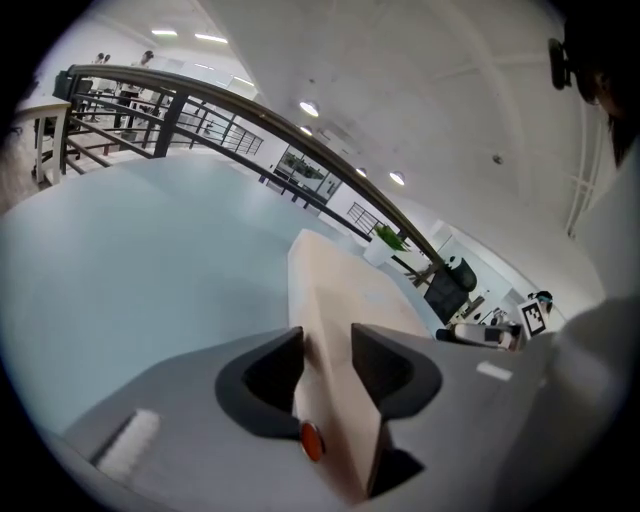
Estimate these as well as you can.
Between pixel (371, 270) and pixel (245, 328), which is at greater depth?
pixel (371, 270)

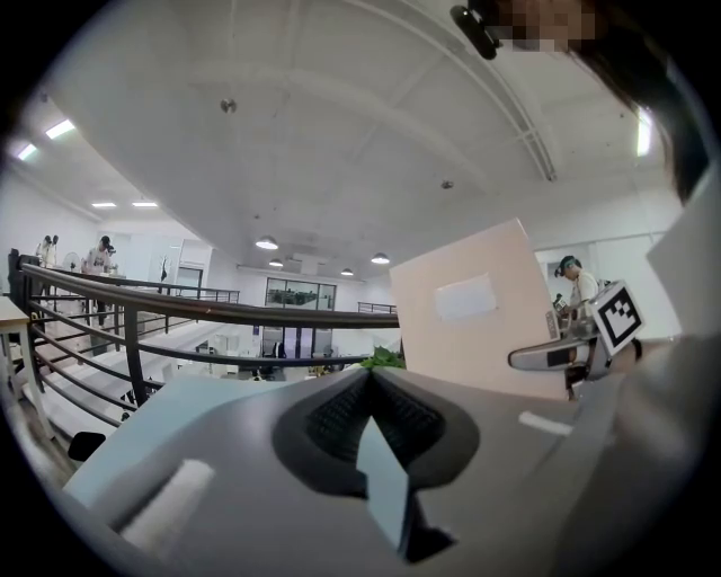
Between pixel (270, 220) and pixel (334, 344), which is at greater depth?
pixel (334, 344)

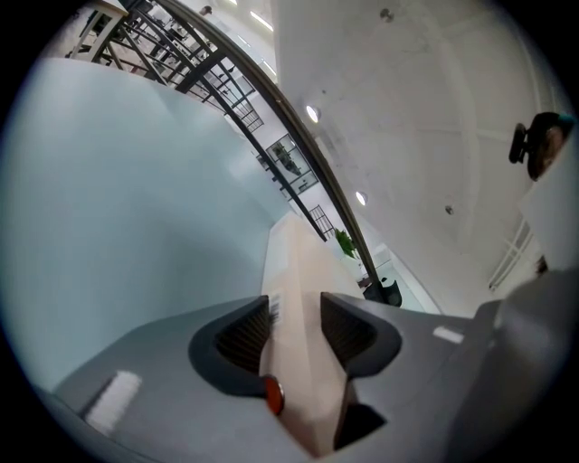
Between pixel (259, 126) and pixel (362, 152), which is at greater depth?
pixel (259, 126)

